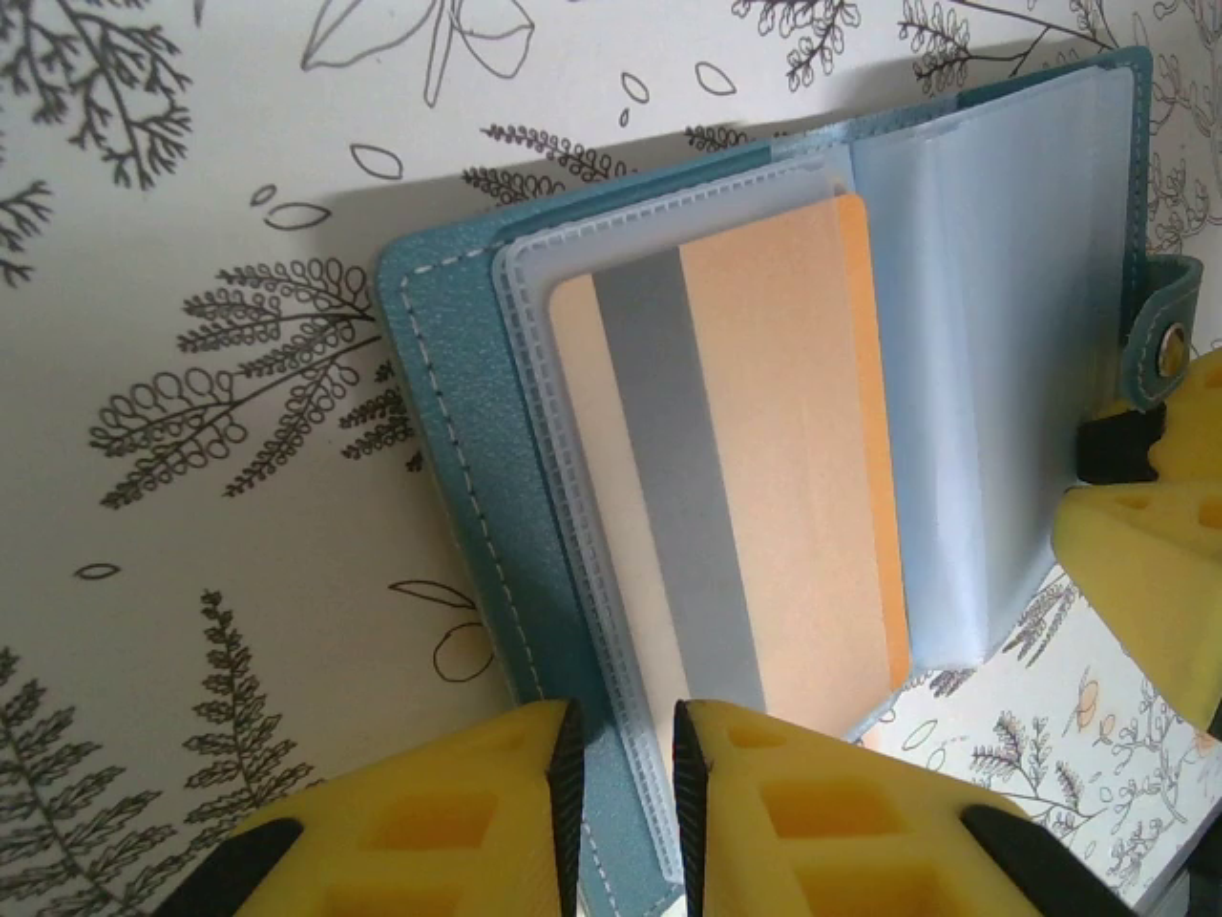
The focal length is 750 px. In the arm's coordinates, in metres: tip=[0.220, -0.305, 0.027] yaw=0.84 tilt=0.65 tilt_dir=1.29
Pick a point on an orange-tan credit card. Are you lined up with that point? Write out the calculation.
Orange-tan credit card: at (764, 461)
Going straight down, the gripper lands at: (616, 720)
Gap right in the image ≈ 0.024 m
Gap up in the image ≈ 0.032 m
Image right, in the arm's axes = (cos(yaw), sin(yaw)) = (cos(0.84), sin(0.84)) = (0.667, 0.745)
Image up, in the arm's axes = (-sin(yaw), cos(yaw)) = (-0.745, 0.667)
Move = gap right × image right + gap up × image up = 0.024 × (0.667, 0.745) + 0.032 × (-0.745, 0.667) = (-0.008, 0.039) m
New position = tip + move = (0.220, -0.305) + (-0.008, 0.039) = (0.212, -0.266) m
Length of the move = √((-0.008)² + 0.039²) = 0.040 m
Lined up (within 0.02 m)? 0.040 ≥ 0.02, so no
